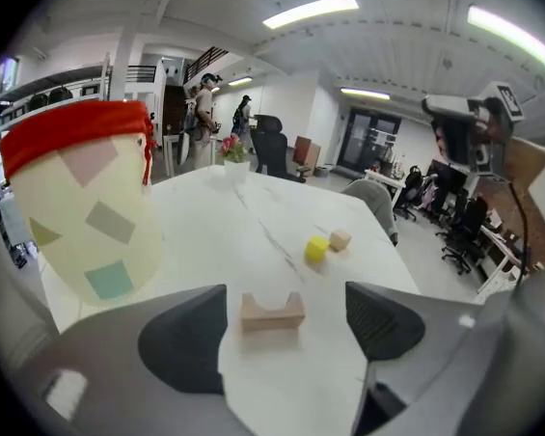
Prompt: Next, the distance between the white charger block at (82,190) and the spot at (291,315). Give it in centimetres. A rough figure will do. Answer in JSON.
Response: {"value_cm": null}

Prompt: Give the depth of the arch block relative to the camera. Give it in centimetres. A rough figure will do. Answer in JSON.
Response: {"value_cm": 12}

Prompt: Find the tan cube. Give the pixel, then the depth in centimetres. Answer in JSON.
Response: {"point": [340, 240], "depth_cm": 25}

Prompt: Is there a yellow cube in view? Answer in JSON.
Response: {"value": true}

